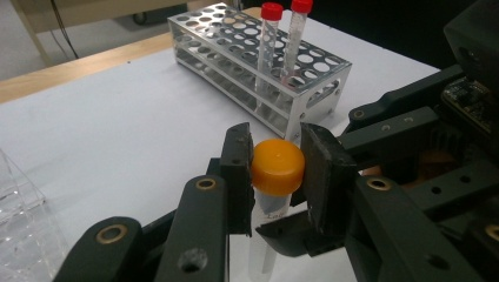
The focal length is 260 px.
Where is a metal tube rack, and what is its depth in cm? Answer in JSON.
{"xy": [215, 32], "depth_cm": 33.8}
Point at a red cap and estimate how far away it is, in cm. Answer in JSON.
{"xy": [271, 13], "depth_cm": 24.2}
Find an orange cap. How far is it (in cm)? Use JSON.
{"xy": [278, 165], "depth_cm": 9.2}
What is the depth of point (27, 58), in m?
1.690
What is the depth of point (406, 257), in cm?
4.7
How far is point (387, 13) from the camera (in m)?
0.913
